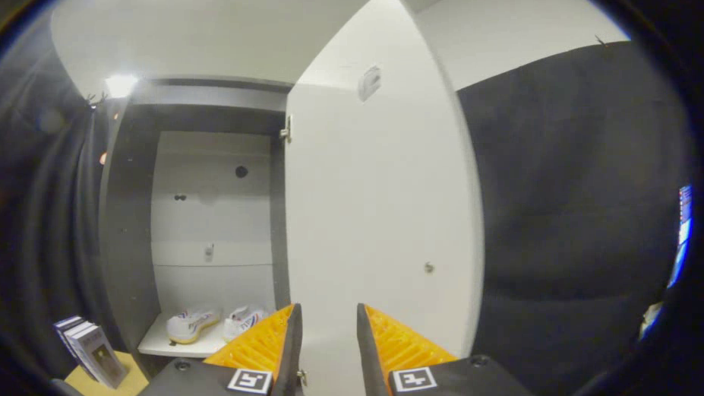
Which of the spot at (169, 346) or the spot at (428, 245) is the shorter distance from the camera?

the spot at (428, 245)

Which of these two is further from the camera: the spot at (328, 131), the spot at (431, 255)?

the spot at (328, 131)

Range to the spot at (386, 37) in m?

0.227 m

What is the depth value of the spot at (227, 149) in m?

0.655 m

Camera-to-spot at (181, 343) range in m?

0.306 m

